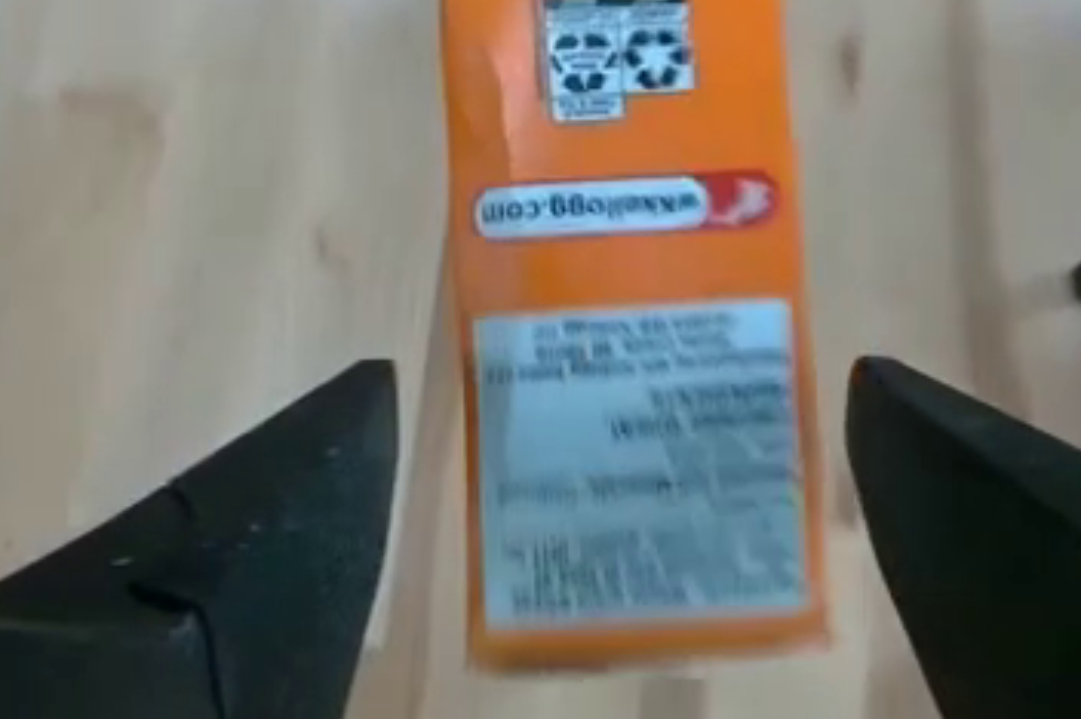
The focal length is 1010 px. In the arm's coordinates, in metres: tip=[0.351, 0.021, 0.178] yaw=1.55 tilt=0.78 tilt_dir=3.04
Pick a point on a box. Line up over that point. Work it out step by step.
Box: pixel (621, 158)
Going straight down, the gripper lands at: (640, 422)
Gap right in the image ≈ -0.003 m
Gap up in the image ≈ 0.028 m
Image right, in the arm's axes = (cos(yaw), sin(yaw)) = (cos(1.55), sin(1.55)) = (0.021, 1.000)
Image up, in the arm's axes = (-sin(yaw), cos(yaw)) = (-1.000, 0.021)
Move = gap right * image right + gap up * image up = -0.003 * (0.021, 1.000) + 0.028 * (-1.000, 0.021) = (-0.028, -0.002) m
New position = tip + move = (0.351, 0.021) + (-0.028, -0.002) = (0.323, 0.019) m
Distance to move = sqrt((-0.028)^2 + (-0.002)^2) = 0.028 m
Lined up to begin with (within 0.02 m)? 0.028 >= 0.02, so no
